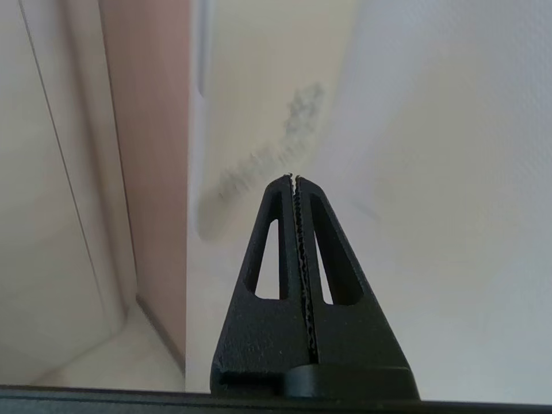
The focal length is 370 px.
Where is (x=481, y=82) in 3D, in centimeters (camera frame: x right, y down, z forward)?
(8.5, -5.1, 15.7)

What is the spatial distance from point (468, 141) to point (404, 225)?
61mm

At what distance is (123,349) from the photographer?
0.959m

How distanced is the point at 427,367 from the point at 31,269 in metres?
0.719

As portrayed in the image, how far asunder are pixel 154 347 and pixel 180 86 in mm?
753

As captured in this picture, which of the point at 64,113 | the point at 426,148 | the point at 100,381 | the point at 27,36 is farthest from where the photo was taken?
the point at 100,381

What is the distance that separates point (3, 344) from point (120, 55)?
2.094 feet

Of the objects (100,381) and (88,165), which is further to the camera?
(100,381)

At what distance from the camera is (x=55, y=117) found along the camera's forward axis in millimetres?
553

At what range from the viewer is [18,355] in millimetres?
782

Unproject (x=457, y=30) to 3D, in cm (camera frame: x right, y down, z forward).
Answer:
(7.4, -7.2, 15.5)

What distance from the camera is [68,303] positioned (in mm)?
810

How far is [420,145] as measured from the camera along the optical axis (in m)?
0.189

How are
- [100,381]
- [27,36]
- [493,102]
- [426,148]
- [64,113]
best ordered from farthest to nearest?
[100,381] > [64,113] > [27,36] > [426,148] > [493,102]

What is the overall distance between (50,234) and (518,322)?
72.6cm

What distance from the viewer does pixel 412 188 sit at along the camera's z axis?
0.661 feet

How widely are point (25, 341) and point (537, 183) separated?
952mm

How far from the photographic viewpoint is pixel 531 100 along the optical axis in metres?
0.147

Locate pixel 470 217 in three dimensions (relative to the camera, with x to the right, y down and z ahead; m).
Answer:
(0.094, 0.005, 0.185)

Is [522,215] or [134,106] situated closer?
[522,215]

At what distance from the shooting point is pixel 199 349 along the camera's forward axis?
0.619 metres

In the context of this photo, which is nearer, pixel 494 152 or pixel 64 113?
pixel 494 152

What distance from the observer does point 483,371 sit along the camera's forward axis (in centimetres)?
21.7
